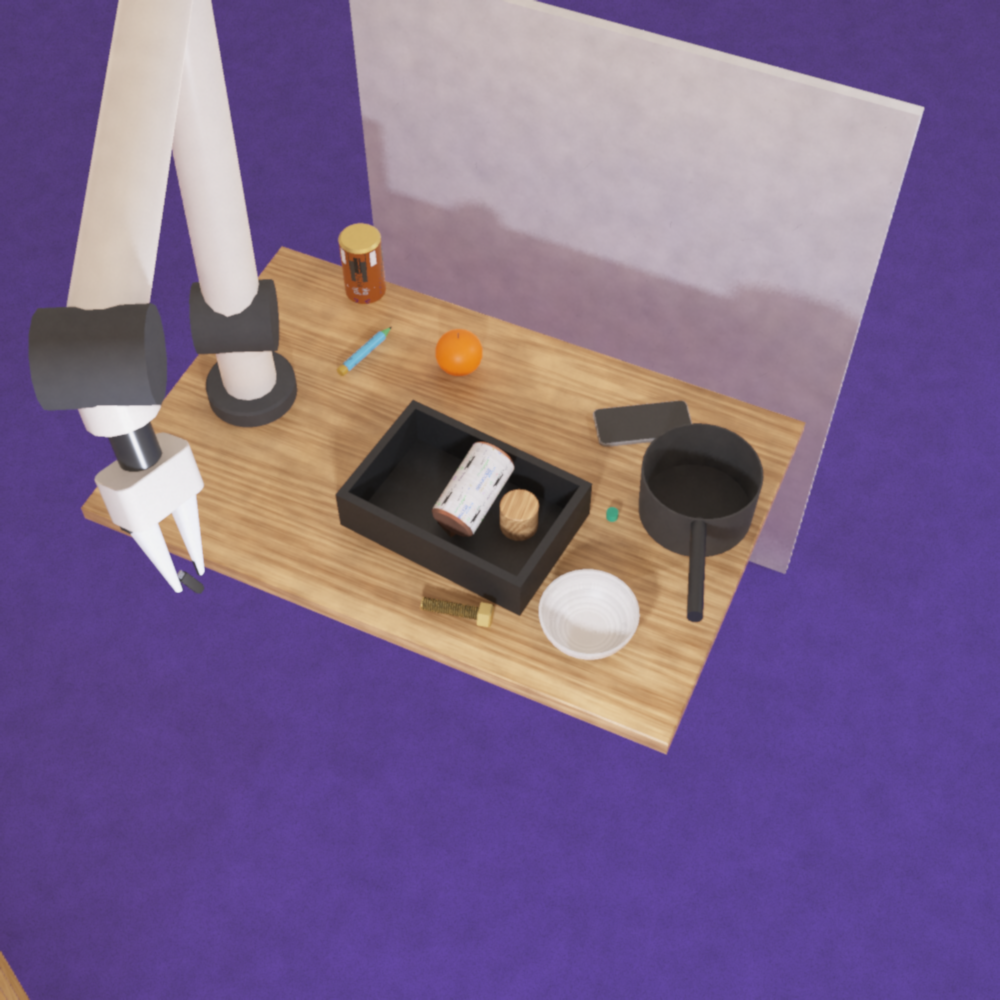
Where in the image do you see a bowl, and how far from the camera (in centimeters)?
(588, 614), 194.3 centimeters

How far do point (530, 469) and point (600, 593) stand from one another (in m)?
0.21

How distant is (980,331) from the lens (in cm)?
340.8

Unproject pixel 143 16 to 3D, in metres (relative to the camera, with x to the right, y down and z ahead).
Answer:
(-0.391, -0.531, 1.551)

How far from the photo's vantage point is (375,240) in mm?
2199

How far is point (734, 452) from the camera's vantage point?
203.4 cm

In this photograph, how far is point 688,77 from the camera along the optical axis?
84.23 inches

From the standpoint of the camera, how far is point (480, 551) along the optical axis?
2005mm

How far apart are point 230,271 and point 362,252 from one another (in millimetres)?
307

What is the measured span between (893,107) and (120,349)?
1213mm

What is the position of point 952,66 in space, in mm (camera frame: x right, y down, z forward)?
(1276, -1223, 3987)

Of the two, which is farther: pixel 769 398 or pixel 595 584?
pixel 769 398

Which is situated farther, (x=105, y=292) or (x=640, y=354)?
(x=640, y=354)

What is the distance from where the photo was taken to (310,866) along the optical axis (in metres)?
2.64

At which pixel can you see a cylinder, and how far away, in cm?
(519, 515), 197.7 cm

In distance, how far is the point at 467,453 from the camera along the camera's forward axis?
2078 mm

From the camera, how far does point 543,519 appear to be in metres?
2.04

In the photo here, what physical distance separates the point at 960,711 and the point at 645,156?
1.30 metres

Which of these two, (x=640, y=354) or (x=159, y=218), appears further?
(x=640, y=354)
